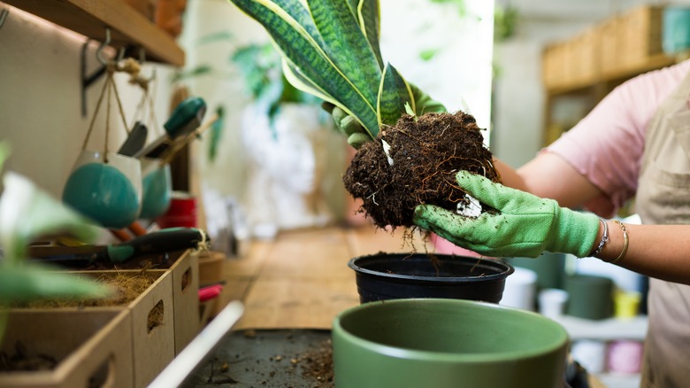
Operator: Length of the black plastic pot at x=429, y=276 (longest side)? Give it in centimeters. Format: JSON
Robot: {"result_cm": 15.5}
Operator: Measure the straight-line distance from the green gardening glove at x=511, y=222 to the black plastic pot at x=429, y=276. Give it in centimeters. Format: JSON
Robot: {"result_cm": 10.5}
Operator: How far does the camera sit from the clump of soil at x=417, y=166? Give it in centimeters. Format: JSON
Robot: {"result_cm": 72.2}
